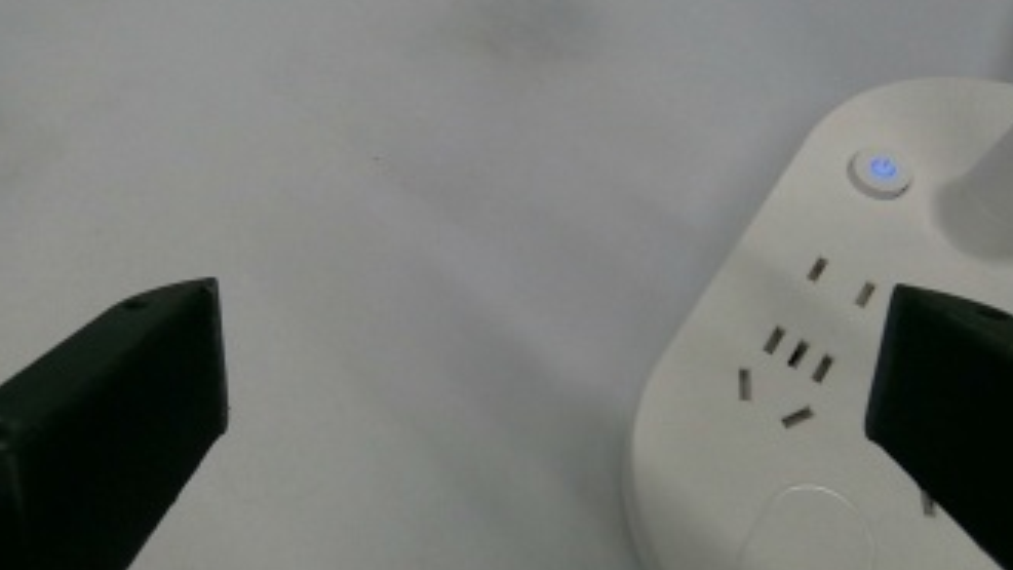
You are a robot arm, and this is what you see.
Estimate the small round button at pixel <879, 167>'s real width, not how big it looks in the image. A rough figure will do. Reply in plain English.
16 millimetres or so.
